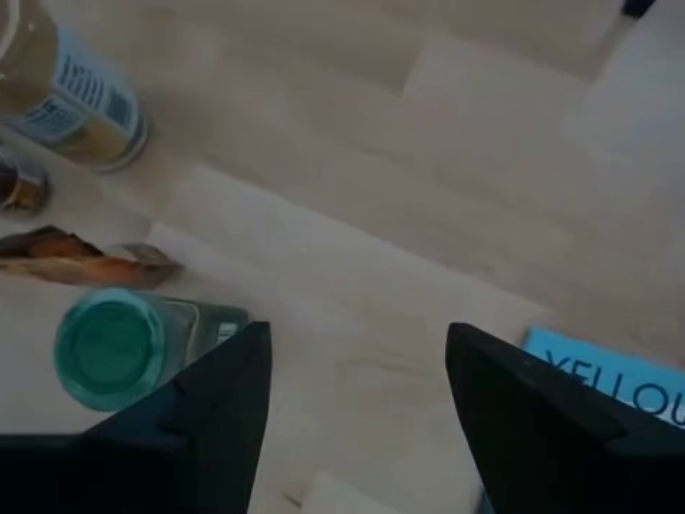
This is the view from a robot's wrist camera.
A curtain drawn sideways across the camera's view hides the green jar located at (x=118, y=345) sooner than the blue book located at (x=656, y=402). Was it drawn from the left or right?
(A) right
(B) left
(B)
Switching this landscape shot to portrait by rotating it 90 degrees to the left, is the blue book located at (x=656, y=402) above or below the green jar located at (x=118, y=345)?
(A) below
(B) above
(B)
